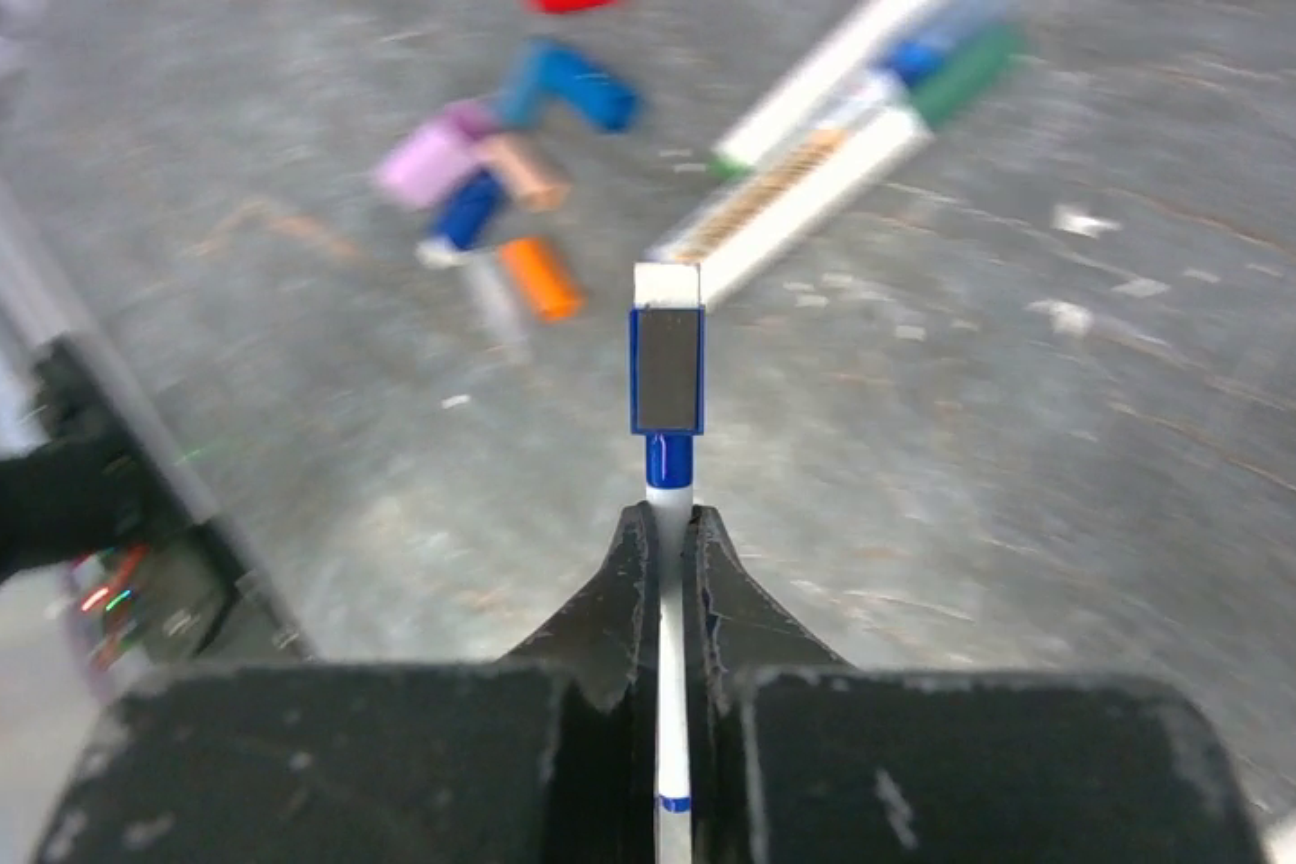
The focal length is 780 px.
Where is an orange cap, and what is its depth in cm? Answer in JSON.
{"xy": [528, 256], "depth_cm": 27.7}
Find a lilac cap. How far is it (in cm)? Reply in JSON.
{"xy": [427, 166], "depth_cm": 28.1}
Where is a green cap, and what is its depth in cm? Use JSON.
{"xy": [978, 63], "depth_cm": 20.2}
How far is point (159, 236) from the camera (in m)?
0.395
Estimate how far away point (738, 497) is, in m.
0.256
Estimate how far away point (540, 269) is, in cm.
27.6
